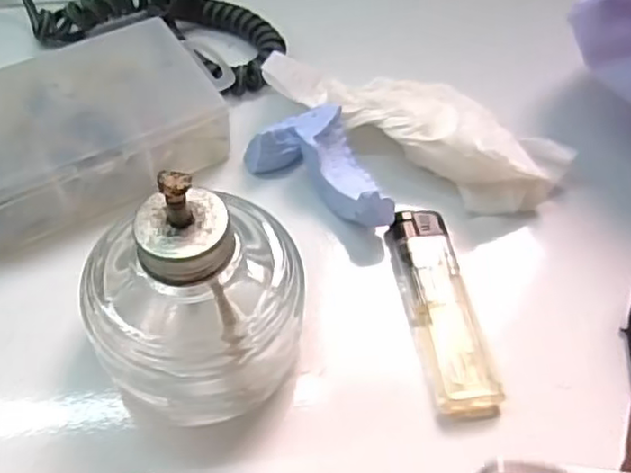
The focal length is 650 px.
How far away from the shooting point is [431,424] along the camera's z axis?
228mm

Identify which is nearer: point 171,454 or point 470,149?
point 171,454

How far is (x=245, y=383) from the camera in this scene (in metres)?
0.220

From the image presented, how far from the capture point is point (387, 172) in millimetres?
294

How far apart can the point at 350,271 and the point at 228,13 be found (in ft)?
0.535

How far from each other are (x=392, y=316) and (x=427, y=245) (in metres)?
0.034

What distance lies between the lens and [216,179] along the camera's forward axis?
0.287 meters

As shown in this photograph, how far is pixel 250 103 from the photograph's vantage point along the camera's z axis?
317mm

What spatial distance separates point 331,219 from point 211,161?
0.062 meters

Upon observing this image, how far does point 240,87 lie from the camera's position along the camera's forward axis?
31.7cm

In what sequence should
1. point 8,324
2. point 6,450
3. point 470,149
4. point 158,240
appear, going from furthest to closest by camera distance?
point 470,149, point 8,324, point 6,450, point 158,240

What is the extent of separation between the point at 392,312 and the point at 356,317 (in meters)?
0.014

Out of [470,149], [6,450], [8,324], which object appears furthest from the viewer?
[470,149]

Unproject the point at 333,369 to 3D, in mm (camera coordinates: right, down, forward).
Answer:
(7, 49, 240)

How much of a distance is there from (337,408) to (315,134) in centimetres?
11.3

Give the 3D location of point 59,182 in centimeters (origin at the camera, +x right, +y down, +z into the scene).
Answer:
(-10.2, -2.1, 25.5)

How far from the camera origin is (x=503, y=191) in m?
0.282

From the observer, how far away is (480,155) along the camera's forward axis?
268 millimetres

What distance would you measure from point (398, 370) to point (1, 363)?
146mm

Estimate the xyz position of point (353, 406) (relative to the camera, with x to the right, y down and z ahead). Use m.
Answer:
(0.013, 0.060, 0.232)

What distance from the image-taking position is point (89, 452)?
0.705 feet

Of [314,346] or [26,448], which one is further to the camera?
[314,346]

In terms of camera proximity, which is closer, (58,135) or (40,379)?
(40,379)
